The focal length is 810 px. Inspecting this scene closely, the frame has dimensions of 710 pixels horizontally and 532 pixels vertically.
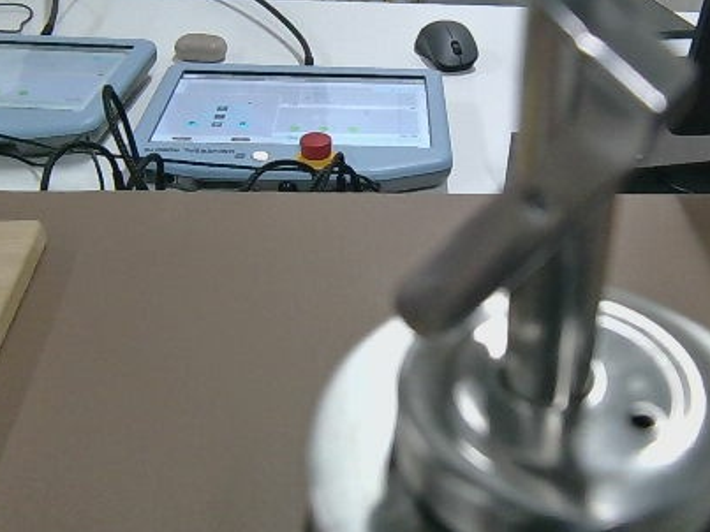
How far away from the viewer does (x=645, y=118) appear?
131 mm

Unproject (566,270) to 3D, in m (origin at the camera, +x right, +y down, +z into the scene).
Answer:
(0.041, 0.001, 0.157)

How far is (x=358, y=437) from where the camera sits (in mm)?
205

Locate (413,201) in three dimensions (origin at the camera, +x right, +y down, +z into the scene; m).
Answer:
(0.039, -0.043, 0.543)

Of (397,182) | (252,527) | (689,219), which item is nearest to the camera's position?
(252,527)

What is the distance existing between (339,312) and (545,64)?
1.056ft

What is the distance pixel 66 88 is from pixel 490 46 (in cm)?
51.3

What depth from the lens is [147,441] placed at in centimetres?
38.2

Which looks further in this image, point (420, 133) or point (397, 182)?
point (420, 133)

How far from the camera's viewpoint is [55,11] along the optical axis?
101.4 cm

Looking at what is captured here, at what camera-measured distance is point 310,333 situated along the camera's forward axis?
0.439 meters

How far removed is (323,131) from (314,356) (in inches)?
15.55

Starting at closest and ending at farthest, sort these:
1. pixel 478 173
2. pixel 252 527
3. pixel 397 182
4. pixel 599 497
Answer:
pixel 599 497, pixel 252 527, pixel 397 182, pixel 478 173

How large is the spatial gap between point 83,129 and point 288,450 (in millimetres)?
499

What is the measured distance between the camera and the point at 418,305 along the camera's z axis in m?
0.167

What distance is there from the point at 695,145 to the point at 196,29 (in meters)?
0.660

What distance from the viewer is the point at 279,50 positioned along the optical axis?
39.64 inches

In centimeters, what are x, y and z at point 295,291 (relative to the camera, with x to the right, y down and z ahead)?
(-3.4, 1.4, 46.8)

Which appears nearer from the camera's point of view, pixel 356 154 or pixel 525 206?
pixel 525 206

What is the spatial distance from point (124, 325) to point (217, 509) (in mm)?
133

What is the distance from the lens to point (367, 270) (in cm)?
48.3

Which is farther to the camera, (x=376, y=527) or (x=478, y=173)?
(x=478, y=173)

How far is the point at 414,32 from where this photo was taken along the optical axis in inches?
42.18
